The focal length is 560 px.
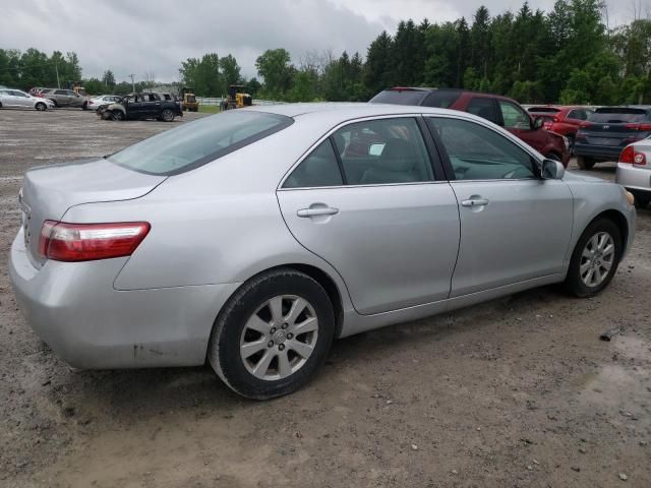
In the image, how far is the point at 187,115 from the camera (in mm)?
46438

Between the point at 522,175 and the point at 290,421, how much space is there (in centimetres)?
240

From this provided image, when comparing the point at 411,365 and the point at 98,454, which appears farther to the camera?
the point at 411,365

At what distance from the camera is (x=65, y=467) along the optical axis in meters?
2.41

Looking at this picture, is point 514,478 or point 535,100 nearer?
point 514,478

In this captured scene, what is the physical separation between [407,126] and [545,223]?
4.23ft

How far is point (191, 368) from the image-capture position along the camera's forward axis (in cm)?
332

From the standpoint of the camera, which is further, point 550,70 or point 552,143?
point 550,70

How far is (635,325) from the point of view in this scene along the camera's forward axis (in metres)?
4.08

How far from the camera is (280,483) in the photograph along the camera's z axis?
7.73ft

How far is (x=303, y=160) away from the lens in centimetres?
298

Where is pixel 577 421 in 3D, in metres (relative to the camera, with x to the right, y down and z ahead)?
(1.29, 0.91, 2.84)

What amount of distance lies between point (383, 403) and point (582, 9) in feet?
271

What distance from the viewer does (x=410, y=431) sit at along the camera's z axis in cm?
273

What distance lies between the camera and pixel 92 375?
10.4ft

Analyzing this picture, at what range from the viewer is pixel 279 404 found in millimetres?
2959

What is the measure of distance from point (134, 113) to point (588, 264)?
1231 inches

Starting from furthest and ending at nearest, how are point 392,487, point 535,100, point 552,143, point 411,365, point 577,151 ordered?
point 535,100
point 577,151
point 552,143
point 411,365
point 392,487

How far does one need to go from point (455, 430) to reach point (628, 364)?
146 centimetres

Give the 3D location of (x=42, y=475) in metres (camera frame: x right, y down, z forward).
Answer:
(-1.20, 0.98, 2.35)

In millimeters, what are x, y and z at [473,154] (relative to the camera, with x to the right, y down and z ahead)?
(1008, -613, 3785)

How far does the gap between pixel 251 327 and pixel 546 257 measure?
2.39m

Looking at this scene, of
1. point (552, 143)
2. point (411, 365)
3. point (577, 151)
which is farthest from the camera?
point (577, 151)
